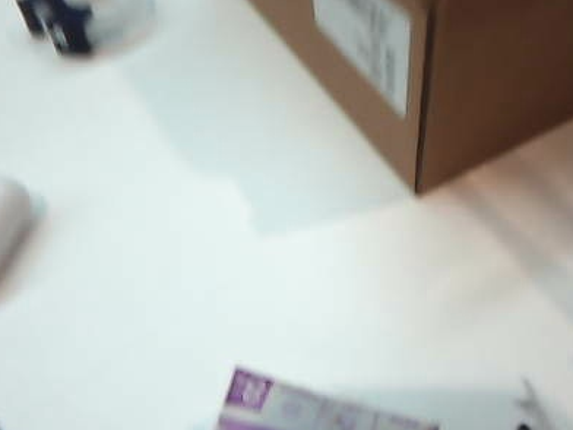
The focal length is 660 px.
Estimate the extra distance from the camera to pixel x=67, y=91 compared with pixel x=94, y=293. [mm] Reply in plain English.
61 mm.

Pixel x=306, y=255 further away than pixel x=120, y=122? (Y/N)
N

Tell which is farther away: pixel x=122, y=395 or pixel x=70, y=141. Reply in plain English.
Pixel x=70, y=141, by depth.

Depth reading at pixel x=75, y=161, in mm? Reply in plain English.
262 mm.

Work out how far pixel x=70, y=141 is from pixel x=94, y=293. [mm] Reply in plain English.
Roughly 73 mm.

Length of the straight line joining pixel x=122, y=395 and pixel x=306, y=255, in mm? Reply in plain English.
~72 mm

